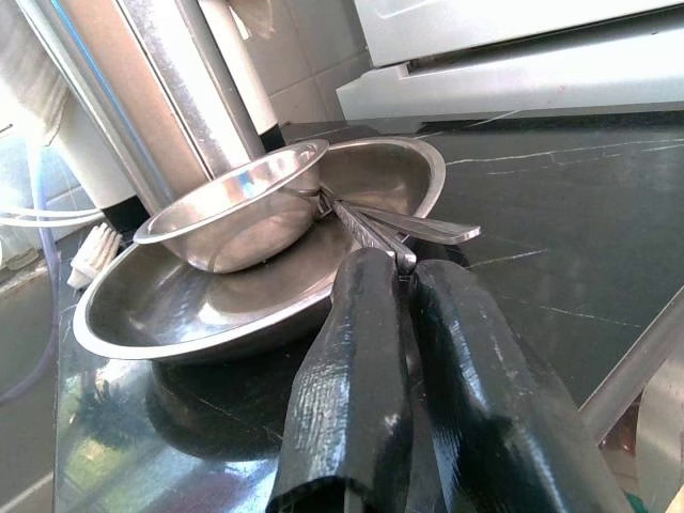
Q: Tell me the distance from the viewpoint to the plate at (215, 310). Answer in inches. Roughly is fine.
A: about 9 inches
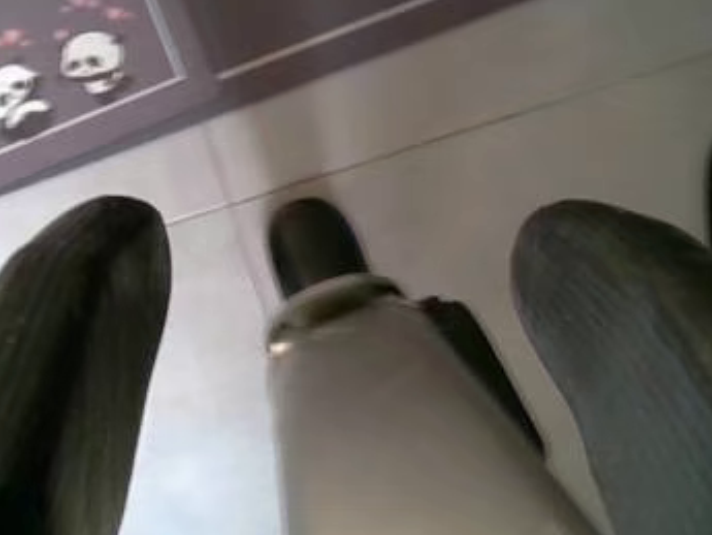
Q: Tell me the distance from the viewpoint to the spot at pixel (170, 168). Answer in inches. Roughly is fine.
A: about 25 inches
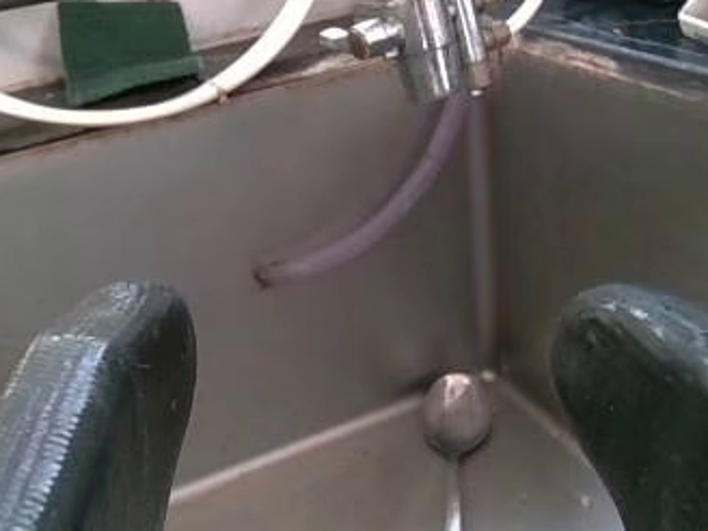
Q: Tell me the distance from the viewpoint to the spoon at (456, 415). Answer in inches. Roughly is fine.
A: about 19 inches
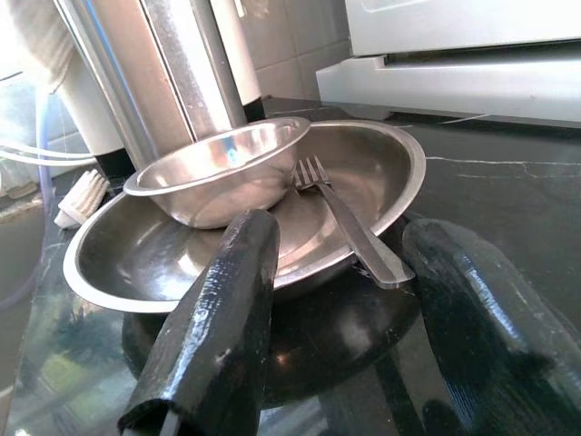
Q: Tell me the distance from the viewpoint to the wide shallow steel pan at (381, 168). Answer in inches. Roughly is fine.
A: about 9 inches
